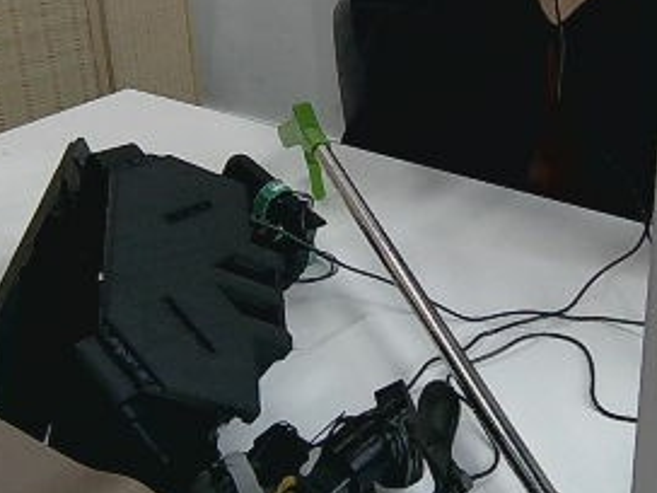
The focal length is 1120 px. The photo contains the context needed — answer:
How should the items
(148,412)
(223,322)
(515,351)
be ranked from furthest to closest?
1. (515,351)
2. (223,322)
3. (148,412)

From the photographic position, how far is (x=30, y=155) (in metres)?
1.45

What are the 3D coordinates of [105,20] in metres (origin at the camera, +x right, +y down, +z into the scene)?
(-0.459, -0.467, 2.331)

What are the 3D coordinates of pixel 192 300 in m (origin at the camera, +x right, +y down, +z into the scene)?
(-0.099, 0.039, 0.828)

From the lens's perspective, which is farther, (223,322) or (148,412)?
(223,322)

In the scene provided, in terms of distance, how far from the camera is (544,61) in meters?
1.36

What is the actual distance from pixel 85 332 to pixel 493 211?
1.924 feet

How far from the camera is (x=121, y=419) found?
0.76 meters

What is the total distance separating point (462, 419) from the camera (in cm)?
89.3

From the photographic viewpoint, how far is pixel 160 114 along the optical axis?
1.56m

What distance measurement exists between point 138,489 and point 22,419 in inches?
6.12

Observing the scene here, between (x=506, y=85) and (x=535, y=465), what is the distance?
28.19 inches

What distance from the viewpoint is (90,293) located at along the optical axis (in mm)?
819

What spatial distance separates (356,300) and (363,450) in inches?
15.61

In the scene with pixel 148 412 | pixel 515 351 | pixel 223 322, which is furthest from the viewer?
pixel 515 351

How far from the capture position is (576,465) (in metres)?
0.84

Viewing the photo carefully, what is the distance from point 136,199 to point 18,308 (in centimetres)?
12.1

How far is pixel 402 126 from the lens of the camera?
1.50 m

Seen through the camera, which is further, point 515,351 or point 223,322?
point 515,351

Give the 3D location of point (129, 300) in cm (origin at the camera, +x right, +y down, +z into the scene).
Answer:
(-13.8, 3.8, 79.4)

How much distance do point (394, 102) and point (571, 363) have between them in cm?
61.6

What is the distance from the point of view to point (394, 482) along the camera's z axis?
700mm
